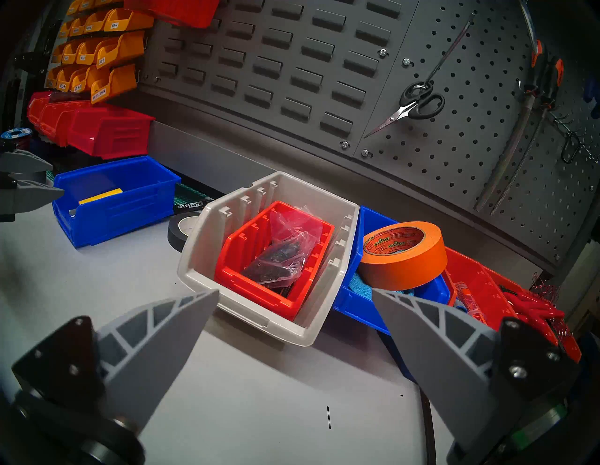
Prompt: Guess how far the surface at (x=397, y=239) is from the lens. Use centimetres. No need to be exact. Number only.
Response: 32

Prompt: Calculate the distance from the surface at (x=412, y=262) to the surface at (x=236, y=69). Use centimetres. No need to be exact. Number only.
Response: 42

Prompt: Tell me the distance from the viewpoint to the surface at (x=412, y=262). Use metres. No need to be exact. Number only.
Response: 0.23

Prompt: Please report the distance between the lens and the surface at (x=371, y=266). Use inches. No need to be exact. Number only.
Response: 10

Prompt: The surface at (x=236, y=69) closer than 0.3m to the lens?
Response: No

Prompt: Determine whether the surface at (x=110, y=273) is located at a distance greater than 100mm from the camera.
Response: Yes

